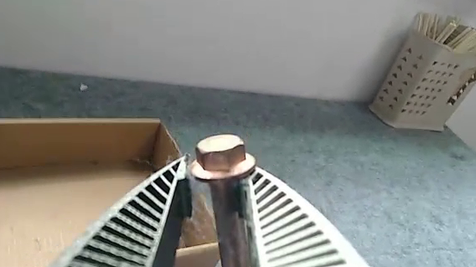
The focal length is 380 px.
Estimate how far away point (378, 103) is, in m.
0.673
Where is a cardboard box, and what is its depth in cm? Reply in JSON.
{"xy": [53, 197], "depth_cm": 30.8}
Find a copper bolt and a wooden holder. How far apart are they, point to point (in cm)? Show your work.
Copper bolt: pixel (224, 213), depth ≈ 12.1 cm
Wooden holder: pixel (433, 71), depth ≈ 61.3 cm
Difference in the image plane ≈ 35.9 cm
Depth difference = 61.3 - 12.1 = 49.2 cm
Distance = √(difference in the image plane² + depth difference²) = √(35.9² + 49.2²) = 60.9 cm
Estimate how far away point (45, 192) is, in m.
0.309
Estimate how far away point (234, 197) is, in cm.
12.0
